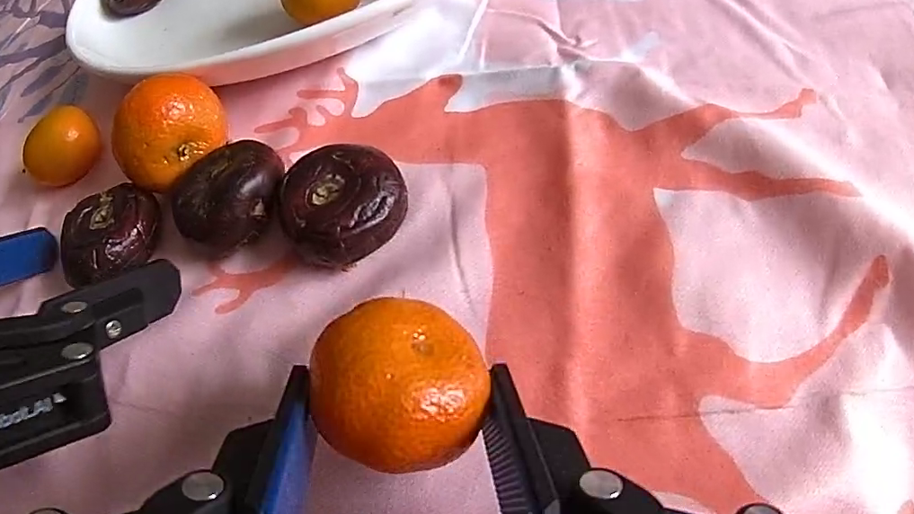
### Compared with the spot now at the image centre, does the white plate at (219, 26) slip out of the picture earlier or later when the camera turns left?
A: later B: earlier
A

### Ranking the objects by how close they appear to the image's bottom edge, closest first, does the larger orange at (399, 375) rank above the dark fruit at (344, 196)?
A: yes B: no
A

